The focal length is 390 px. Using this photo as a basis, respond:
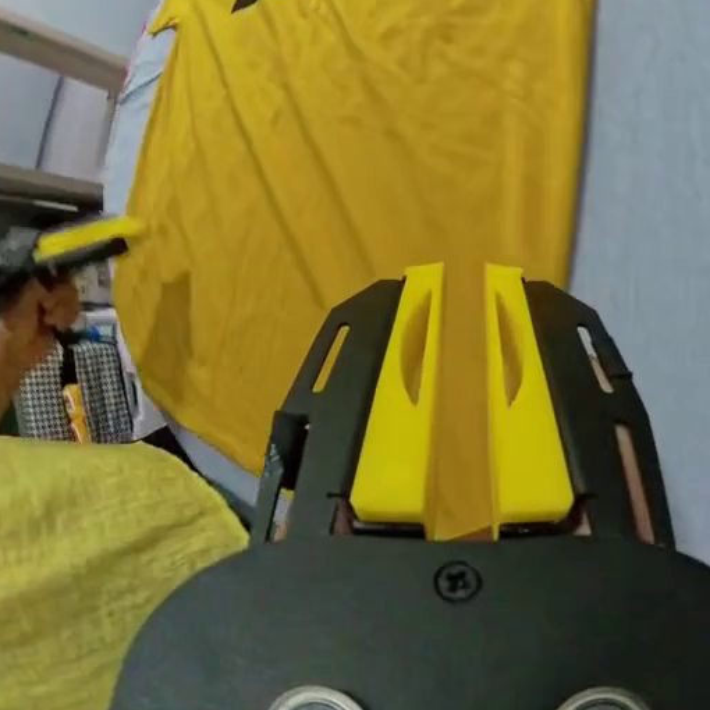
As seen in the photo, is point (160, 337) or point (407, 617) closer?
point (407, 617)

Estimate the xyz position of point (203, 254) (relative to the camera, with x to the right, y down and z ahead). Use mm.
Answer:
(-172, -104, 416)

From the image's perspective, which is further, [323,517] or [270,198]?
[270,198]

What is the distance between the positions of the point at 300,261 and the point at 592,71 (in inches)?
11.08

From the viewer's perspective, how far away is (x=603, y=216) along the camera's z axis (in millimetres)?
200

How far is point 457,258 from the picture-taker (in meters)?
0.26

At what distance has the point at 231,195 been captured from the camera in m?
0.38

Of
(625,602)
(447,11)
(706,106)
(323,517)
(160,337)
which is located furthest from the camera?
(160,337)

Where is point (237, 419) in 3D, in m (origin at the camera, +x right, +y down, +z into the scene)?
(-0.125, 0.069, 0.411)

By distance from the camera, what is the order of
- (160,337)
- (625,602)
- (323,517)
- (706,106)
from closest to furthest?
(625,602) → (323,517) → (706,106) → (160,337)

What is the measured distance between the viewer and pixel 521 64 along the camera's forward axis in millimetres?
209

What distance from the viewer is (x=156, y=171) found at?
0.47 m

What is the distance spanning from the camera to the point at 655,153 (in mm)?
173

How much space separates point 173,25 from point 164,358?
52.6 centimetres

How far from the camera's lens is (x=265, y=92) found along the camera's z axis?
35.2cm

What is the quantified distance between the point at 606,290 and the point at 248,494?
1.317 feet

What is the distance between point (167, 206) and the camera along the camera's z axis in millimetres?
455

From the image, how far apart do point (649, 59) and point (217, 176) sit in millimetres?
425

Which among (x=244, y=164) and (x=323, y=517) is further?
(x=244, y=164)

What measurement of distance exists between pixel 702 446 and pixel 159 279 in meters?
0.58

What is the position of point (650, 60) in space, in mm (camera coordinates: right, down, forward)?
(192, -201, 159)

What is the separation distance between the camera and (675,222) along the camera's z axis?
0.568 ft

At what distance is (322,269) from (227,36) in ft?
1.19
